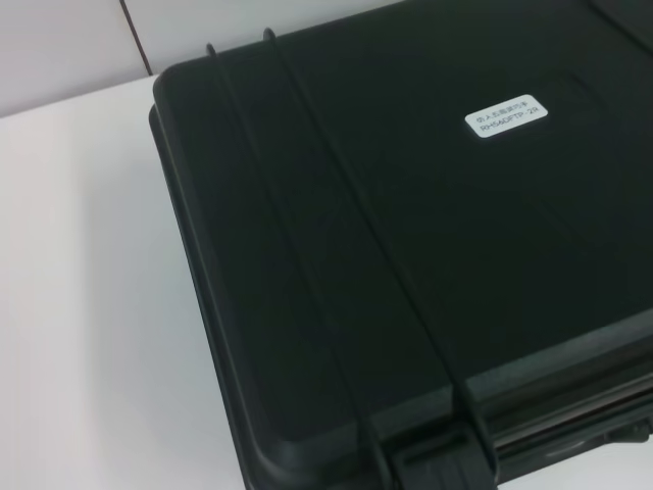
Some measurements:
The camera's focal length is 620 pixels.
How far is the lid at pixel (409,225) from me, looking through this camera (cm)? 24.0 centimeters
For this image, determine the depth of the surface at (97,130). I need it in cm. 40.6 centimeters
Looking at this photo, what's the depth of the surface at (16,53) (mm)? 394 millimeters
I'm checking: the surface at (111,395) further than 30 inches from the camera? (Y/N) N
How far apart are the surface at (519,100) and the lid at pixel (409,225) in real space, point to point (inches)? 3.4 inches
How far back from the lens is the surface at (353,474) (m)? 0.201 meters
